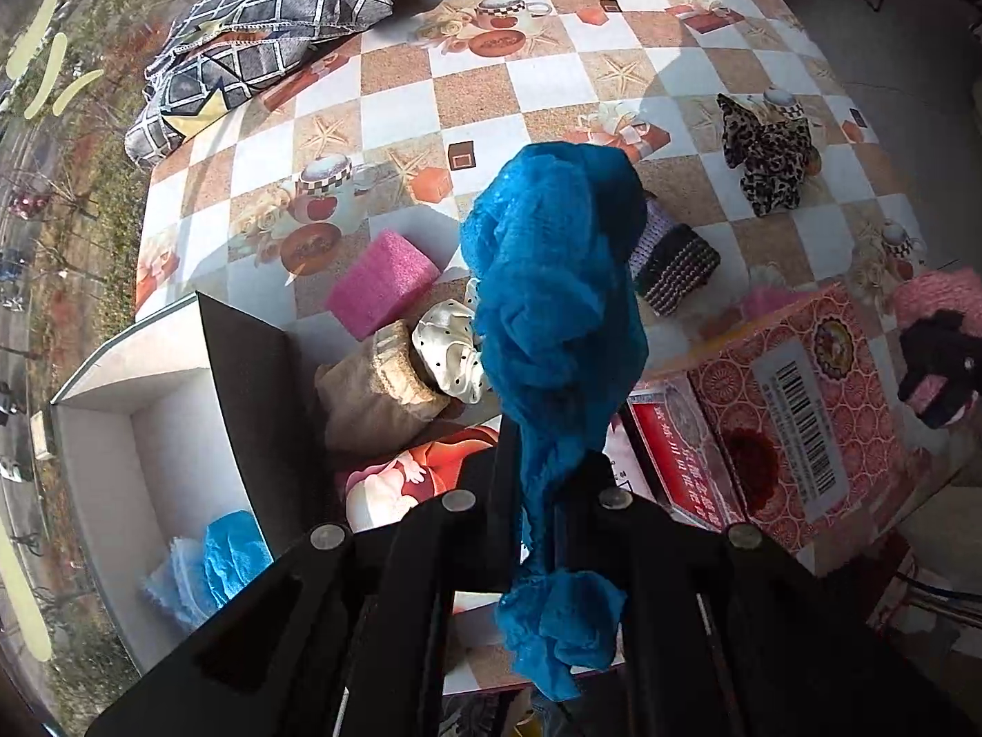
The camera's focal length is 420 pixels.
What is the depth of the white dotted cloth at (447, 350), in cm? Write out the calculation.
Actual span ≈ 5.6 cm
Endpoints: (438, 303), (456, 398)
Span in the image = √((456 − 438)² + (398 − 303)²) = 97 px
Distance from the camera = focal length × actual span ÷ span in the image = 420 × 5.6 ÷ 97 = 24.2 cm
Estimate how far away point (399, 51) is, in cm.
33.7
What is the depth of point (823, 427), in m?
0.116
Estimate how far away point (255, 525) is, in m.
0.212
